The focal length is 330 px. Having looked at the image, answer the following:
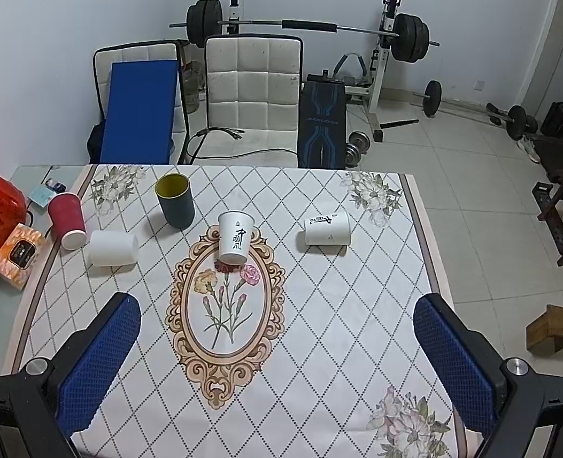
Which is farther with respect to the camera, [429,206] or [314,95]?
[314,95]

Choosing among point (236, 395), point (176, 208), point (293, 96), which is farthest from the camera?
point (293, 96)

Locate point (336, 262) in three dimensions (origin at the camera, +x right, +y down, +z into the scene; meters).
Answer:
(0.110, 0.069, 0.658)

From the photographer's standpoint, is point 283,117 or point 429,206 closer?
point 283,117

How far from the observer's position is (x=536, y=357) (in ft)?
3.839

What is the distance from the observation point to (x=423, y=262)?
662mm

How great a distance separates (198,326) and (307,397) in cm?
22.6

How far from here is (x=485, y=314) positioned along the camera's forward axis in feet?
4.408

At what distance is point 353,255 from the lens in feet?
2.197

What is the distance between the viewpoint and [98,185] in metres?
0.759

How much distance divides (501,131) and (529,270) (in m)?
1.520

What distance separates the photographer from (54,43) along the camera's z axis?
2.721ft

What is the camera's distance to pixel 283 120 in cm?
138.5

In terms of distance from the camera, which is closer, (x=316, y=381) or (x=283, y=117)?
(x=316, y=381)

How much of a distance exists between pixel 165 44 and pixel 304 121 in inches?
39.28

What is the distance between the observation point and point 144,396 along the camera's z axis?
470 mm

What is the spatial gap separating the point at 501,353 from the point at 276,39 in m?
1.699

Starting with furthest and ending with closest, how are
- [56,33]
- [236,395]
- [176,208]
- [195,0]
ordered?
[195,0] → [56,33] → [176,208] → [236,395]

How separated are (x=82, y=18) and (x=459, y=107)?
112.40 inches

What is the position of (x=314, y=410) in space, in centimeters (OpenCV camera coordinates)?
(5.3, 29.7, 47.9)

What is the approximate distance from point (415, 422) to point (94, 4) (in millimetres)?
1720

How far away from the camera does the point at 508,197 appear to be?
1.862m

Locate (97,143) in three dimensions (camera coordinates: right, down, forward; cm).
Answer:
(-80.3, -35.9, 123.8)
